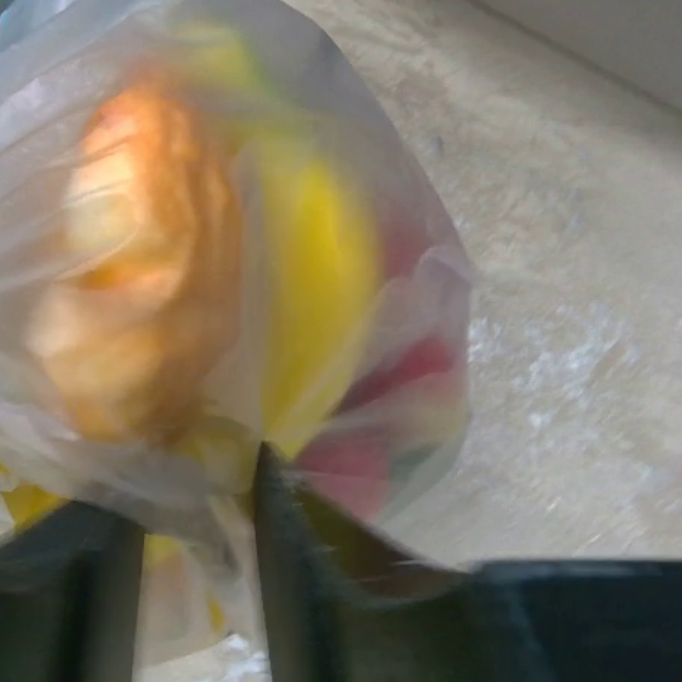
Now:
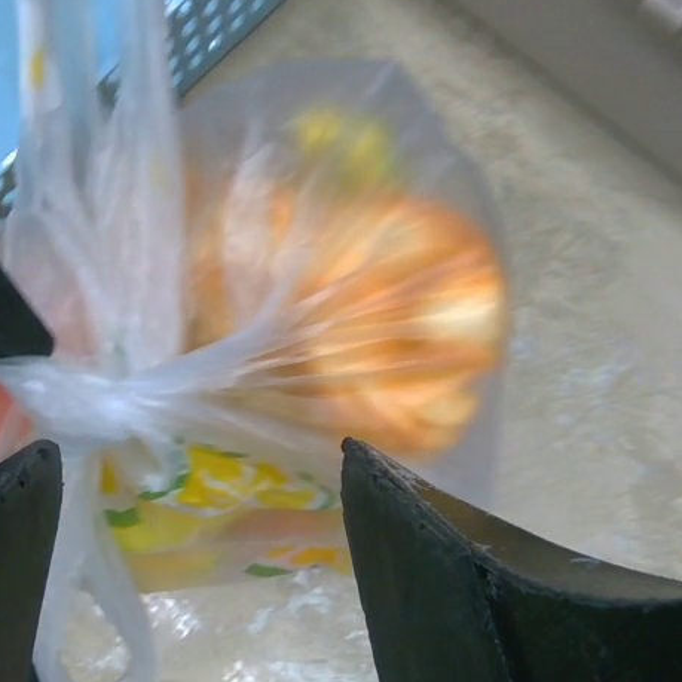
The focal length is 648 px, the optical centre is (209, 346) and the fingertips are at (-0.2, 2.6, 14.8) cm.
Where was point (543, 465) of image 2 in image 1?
[517, 479]
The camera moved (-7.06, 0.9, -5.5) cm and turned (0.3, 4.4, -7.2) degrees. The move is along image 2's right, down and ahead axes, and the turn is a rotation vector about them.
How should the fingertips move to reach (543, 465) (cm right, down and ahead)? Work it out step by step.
Match in image 1: (517, 479)
Lens distortion: small
Without the rotation = (517, 479) rotated by (-0.3, -4.4, 7.2) degrees = (440, 512)
Shift in x = 440 - 543 = -103 px
Pixels from centre = 440 - 209 = 231 px
Depth = (focal length * move right - pixels from centre * move ahead) / shift = (648 * (-7.06) - 231 * (-5.5)) / (-103) = (-4574.88 - (-1270.5)) / (-103) = -3304.38 / (-103) = 32.1 cm
Right of the camera: about 16.7 cm
Down from the camera: about 6.0 cm
Offset = (right, down, depth) - fingertips = (16.7, 6.0, 32.1) - (-0.2, 2.6, 14.8) = (16.9, 3.4, 17.3) cm
Is that point where the fingertips would close? no
